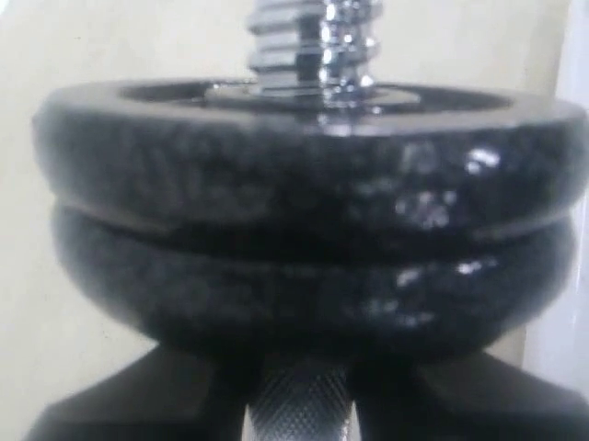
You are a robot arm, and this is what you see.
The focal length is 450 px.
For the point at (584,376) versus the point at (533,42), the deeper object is the point at (533,42).
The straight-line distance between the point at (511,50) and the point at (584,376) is 0.153 metres.
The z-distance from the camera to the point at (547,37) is 0.227 metres.
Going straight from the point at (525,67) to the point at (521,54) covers 0.008 metres.
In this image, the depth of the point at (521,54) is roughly 0.227 metres.
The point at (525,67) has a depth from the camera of 0.224 metres.
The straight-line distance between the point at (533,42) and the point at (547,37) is 0.007 metres.
